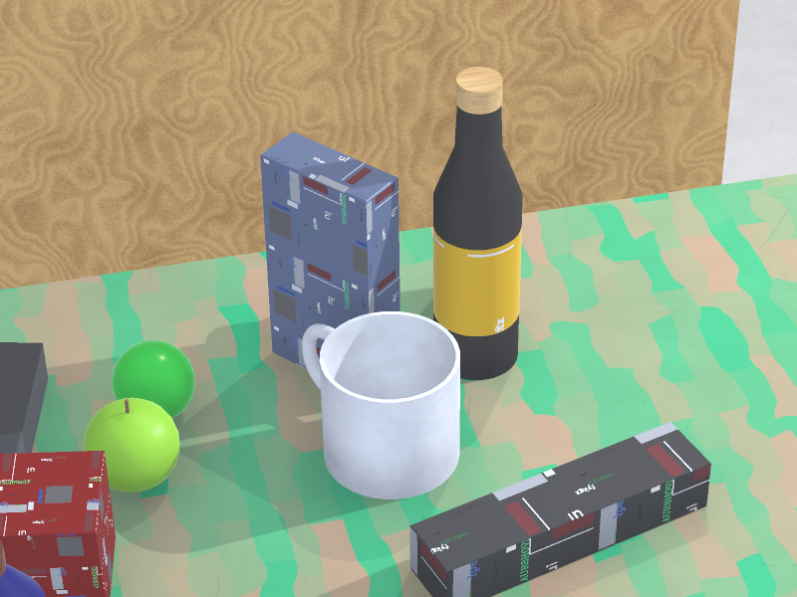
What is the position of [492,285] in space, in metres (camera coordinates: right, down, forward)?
(0.064, -0.009, 1.483)

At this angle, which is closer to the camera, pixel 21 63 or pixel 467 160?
pixel 467 160

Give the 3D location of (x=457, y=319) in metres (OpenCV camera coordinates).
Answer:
(0.041, 0.015, 1.504)

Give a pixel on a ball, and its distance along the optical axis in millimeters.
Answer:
[154,376], 1466 millimeters

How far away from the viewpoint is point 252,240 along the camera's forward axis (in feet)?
6.540

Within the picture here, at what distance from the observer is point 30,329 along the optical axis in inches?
62.33

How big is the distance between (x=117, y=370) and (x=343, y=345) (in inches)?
6.12

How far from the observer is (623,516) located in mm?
1394

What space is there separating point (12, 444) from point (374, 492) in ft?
0.784

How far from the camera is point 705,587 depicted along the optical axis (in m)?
1.378

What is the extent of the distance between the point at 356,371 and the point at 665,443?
0.704 ft

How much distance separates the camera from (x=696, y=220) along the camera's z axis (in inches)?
66.01

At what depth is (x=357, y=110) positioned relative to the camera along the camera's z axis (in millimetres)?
1931

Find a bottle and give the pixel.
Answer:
(478, 234)

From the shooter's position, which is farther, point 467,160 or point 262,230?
point 262,230

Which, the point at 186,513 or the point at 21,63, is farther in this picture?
the point at 21,63

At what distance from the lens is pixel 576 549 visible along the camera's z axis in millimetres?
1389

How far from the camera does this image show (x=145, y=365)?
4.816ft

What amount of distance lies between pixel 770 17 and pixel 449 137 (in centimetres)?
133.2
